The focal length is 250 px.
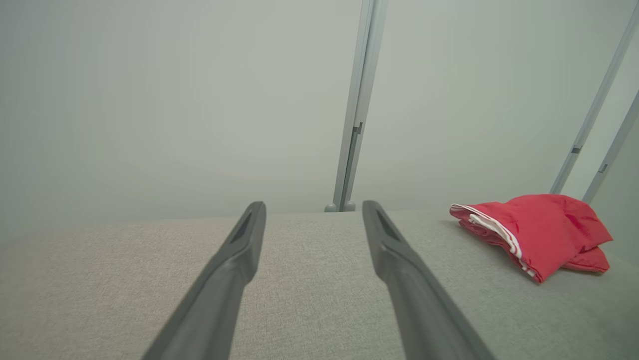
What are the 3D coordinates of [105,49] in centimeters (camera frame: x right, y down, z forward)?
(-44.8, -26.3, 49.3)

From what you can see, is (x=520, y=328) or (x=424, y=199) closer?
(x=520, y=328)

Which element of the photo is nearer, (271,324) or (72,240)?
(271,324)

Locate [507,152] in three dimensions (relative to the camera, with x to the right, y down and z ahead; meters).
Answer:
(0.696, -0.082, 0.901)

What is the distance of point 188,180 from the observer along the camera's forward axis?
663mm

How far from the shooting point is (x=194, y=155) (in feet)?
2.099

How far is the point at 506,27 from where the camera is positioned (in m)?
0.693

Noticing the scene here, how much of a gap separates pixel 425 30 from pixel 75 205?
1.022 m

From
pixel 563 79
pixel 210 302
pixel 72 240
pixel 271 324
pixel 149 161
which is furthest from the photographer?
pixel 563 79

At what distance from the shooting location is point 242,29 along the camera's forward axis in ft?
1.777

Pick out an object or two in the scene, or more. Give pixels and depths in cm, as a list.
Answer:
- garment (533, 235): 38.1 cm

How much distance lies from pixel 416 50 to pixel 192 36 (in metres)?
0.561

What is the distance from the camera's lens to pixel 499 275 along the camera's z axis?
0.345 metres

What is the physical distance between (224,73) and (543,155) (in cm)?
118.5

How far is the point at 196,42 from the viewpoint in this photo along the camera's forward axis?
20.88 inches

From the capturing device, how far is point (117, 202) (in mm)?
635

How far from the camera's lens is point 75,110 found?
0.527 meters

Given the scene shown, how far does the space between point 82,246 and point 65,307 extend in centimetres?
12.4
